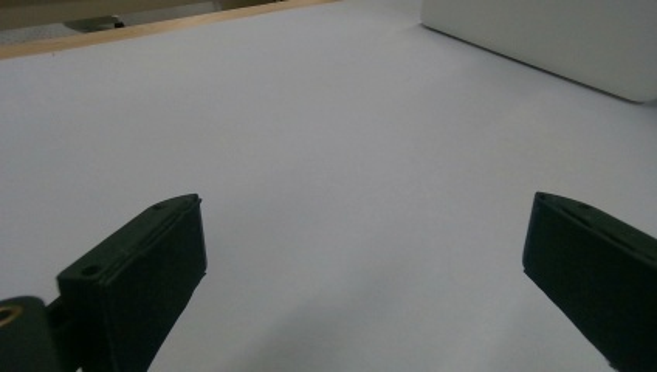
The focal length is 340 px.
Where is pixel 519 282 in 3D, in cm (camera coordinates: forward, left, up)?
(16.3, -9.3, -4.7)

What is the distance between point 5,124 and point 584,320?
1.040 feet

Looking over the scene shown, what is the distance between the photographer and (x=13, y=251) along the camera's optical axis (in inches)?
6.06

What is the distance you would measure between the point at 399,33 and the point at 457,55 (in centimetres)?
8.0

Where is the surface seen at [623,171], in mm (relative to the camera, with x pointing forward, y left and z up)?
(237, -209, 11)

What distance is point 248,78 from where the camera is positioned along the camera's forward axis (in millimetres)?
295

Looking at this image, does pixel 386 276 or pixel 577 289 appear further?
pixel 386 276

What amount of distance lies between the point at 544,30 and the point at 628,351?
36.5 cm

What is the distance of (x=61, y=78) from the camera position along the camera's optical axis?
0.888 feet

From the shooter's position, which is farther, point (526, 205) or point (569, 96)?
point (569, 96)

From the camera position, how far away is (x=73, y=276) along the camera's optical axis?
56 mm

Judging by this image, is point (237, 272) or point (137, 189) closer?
point (237, 272)

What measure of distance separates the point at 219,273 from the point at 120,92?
0.194 meters

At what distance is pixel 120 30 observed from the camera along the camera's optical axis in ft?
1.312

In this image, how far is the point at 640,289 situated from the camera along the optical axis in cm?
6.3

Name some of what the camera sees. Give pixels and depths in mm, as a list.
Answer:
- white bin (543, 39): 340 mm

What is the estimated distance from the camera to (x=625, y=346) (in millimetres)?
67

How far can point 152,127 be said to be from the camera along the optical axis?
0.232 m
